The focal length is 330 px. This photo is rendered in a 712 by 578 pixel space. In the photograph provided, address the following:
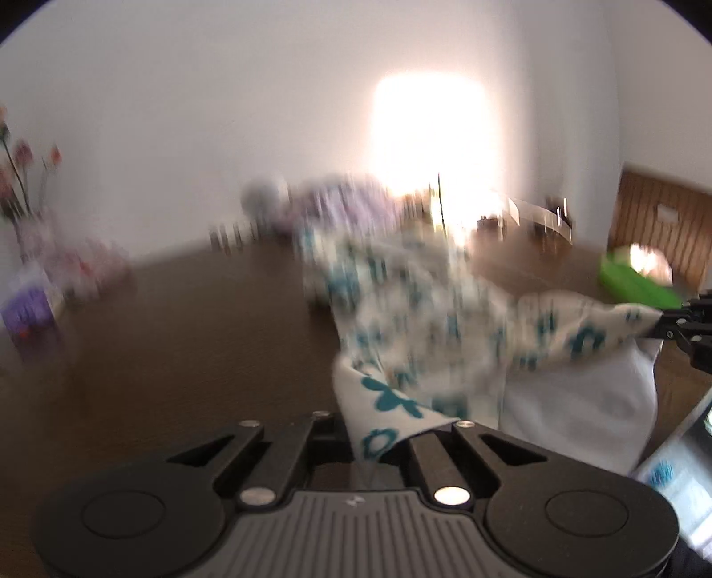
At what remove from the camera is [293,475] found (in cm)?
7.3

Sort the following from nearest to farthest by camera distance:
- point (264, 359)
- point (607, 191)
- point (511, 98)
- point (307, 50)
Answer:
point (264, 359) < point (307, 50) < point (511, 98) < point (607, 191)

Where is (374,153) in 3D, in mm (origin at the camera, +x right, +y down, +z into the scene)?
(53, -456, 802)

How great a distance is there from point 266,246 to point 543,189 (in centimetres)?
91.5

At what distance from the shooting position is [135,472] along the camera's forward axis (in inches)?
2.53

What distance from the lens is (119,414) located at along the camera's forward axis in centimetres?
25.7

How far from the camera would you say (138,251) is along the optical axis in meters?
0.761

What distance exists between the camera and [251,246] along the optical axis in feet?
2.271

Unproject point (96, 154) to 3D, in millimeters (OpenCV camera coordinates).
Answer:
(-681, -447, 586)

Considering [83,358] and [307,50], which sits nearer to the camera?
[83,358]

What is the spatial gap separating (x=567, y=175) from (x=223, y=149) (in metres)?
1.104

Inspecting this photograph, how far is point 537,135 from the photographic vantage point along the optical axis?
83.4 cm

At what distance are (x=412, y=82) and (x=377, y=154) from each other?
243 millimetres

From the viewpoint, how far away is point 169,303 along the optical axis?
474 millimetres

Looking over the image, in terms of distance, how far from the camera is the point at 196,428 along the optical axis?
9.55 inches

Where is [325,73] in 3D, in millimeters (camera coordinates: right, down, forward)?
(-74, -641, 667)

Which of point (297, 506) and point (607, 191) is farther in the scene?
point (607, 191)

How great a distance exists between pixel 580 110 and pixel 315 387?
1.277 meters

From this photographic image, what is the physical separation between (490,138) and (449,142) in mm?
147

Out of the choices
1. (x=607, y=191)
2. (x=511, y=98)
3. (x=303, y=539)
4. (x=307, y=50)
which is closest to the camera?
(x=303, y=539)

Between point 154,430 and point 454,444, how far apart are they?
0.259 meters

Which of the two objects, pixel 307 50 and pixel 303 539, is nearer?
pixel 303 539

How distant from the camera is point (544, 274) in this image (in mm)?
435
